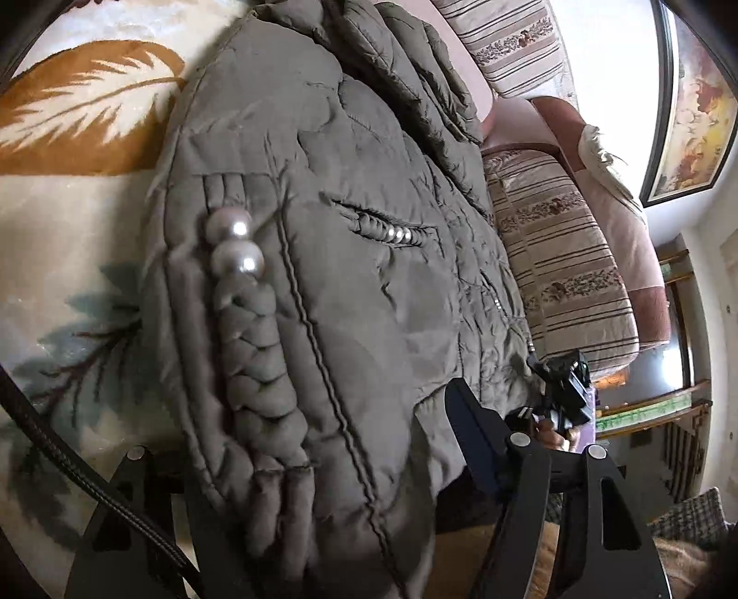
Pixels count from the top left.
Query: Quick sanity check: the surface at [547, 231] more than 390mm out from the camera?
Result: Yes
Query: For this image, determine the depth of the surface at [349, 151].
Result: The range from the camera to the surface at [349, 151] is 142mm.
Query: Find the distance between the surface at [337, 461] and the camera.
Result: The surface at [337, 461] appears at a camera distance of 71mm.
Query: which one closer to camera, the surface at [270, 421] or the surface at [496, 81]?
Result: Comparing how far the surface at [270, 421] and the surface at [496, 81] are from the camera, the nearer is the surface at [270, 421].
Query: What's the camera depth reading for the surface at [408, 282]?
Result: The scene depth at the surface at [408, 282] is 159mm.
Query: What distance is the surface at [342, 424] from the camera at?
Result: Seen from the camera, the surface at [342, 424] lies at a depth of 76mm.
